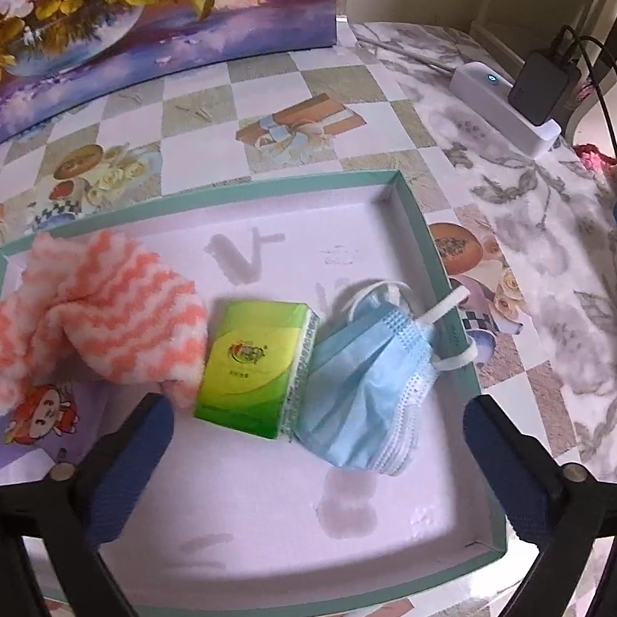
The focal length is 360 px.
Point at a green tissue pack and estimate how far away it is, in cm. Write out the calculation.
Location: (254, 368)
Endpoints: (238, 431), (271, 300)
Span in pixels = √((271 − 238)² + (431 − 300)²) = 135 px
True span ≈ 6.3 cm
Distance from the camera = focal length × true span / span in pixels = 360 × 6.3 / 135 = 16.8 cm
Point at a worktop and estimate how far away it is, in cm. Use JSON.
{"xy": [367, 81], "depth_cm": 29.6}
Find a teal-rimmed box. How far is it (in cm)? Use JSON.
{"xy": [417, 214], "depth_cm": 20.2}
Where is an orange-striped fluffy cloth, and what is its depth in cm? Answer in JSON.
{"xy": [106, 325], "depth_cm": 15.8}
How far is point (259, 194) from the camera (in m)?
0.213
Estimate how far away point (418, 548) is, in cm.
15.0
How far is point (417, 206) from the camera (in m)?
0.201
